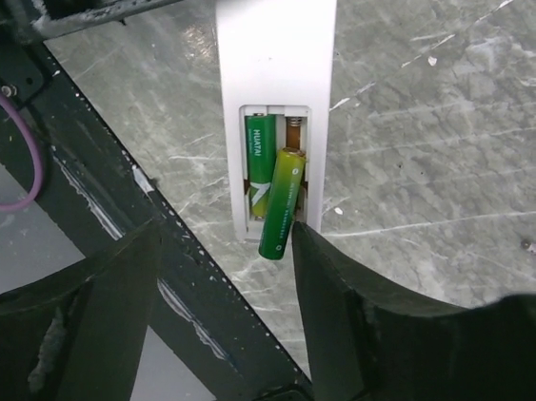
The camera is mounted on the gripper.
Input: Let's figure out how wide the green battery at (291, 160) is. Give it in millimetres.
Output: 10
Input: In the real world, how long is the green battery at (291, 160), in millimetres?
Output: 43
